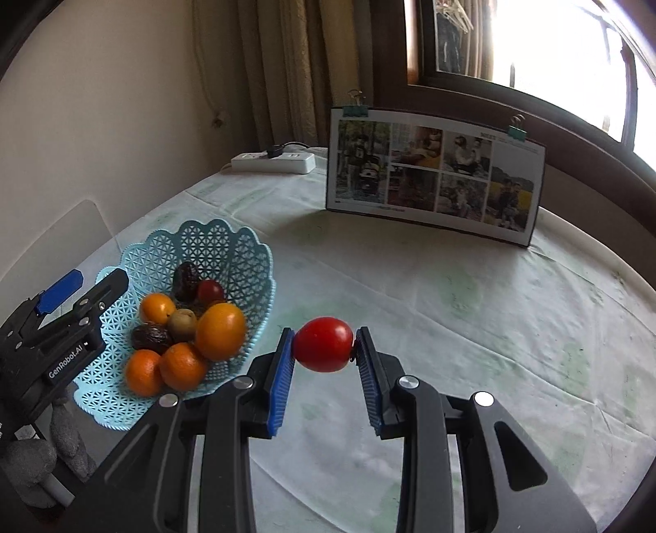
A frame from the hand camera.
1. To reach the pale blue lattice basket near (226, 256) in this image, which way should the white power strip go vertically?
down
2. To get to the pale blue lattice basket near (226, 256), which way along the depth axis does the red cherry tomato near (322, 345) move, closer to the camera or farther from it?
farther
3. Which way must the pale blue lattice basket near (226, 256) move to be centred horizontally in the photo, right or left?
right
